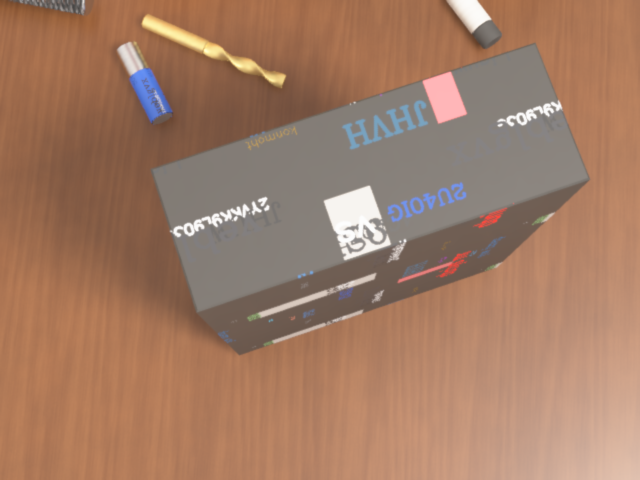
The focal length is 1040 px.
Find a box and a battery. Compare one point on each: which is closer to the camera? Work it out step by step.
Box: at (370, 199), depth ≈ 39.7 cm
Battery: at (144, 83), depth ≈ 61.6 cm
Comparison: 39.7 < 61.6
Answer: box
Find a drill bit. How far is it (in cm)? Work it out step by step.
Position in the image: (209, 49)
Edges: (143, 20), (283, 82)
Size in the image = √((283 - 143)² + (82 - 20)²) = 153 px
Physical size ≈ 9.3 cm
Depth = focal length · physical size / size in the image = 1040 · 9.3 / 153 = 63.2 cm
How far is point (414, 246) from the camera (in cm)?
41.4
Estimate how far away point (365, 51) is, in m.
0.635
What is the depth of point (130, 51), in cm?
62.0
